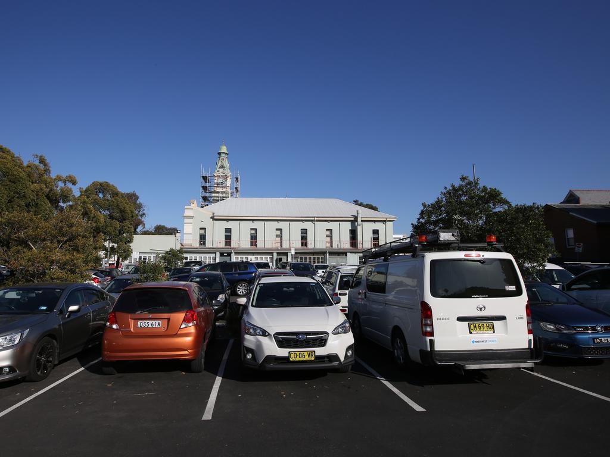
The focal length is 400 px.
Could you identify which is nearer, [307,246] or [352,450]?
[352,450]

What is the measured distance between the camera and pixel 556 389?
6086mm

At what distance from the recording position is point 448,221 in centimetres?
1797

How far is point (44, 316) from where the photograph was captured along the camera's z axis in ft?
22.7

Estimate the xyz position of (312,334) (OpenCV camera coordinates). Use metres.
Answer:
(0.12, 1.64, 6.20)

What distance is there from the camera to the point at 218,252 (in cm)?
4784

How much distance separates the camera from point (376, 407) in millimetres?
5348

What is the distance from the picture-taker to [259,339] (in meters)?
6.18

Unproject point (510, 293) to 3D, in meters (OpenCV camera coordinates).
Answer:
(3.19, 1.00, 6.20)

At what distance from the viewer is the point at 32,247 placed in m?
13.4

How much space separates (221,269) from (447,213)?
11570mm

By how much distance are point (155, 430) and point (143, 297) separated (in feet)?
9.35

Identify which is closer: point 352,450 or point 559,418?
point 352,450

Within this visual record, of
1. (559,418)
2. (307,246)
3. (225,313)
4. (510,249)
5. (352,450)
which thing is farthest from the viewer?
(307,246)

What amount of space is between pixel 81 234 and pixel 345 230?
3776 cm

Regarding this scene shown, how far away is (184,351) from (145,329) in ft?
2.44

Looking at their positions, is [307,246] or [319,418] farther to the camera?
[307,246]

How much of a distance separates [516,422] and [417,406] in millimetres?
1176

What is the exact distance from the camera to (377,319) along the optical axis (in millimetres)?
8156

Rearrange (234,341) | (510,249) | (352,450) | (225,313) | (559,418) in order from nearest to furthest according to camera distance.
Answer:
(352,450) → (559,418) → (234,341) → (225,313) → (510,249)

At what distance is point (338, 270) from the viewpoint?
13320 millimetres

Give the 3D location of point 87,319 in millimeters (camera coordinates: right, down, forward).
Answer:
(-4405, 1838, 8086)

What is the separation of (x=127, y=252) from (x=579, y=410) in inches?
1786
